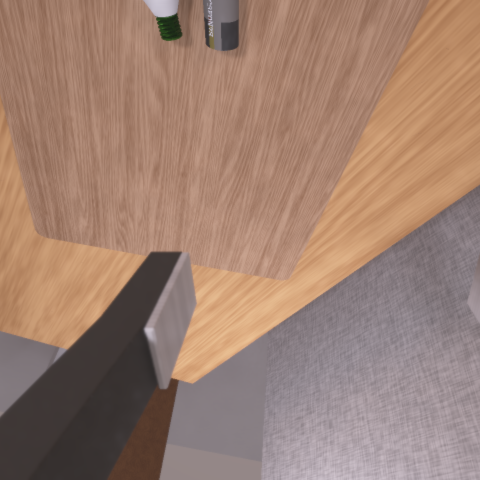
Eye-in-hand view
What's the straight-line gap from fingertip to the battery? Answer in a sentence.
Measured at the fingertips, my distance to the battery is 25.7 cm.
what sideways move puts the gripper in line with the spot at (295, 175)? Answer in a sentence.
The side offset from the fingertips to the spot at (295, 175) works out to 0.9 cm to the left.
How far the fingers are from the spot at (75, 190)? Answer in a sentence.
The distance from the fingertips to the spot at (75, 190) is 42.6 cm.
What is the remaining forward travel for the fingers to reach the spot at (295, 175)? Answer in a sentence.
Counting only the direction the gripper points, the spot at (295, 175) is ahead of the jaw tips by 32.0 cm.
